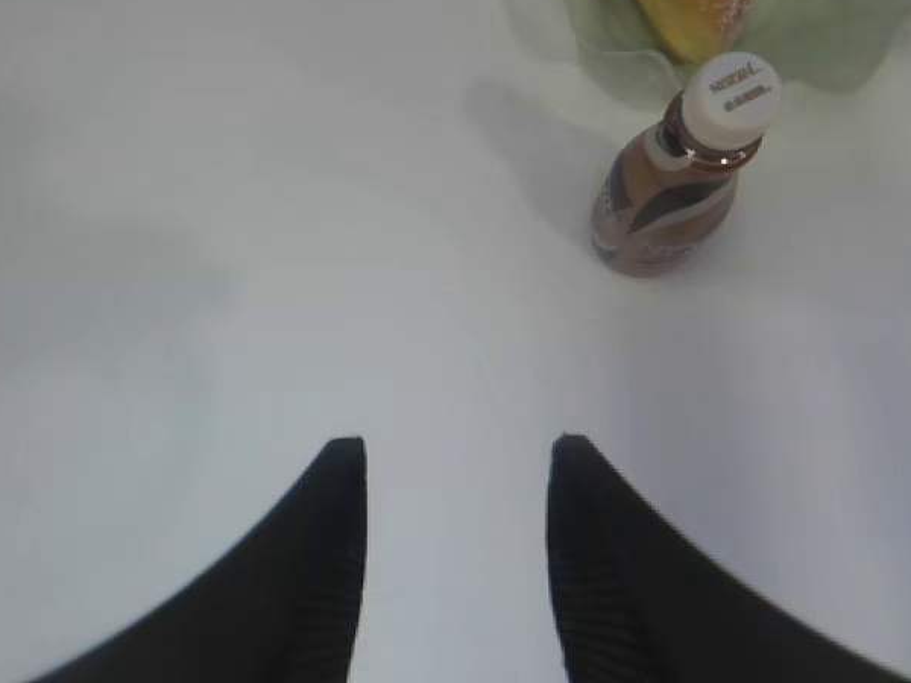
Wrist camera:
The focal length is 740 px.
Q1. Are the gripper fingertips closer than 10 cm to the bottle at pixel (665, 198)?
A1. No

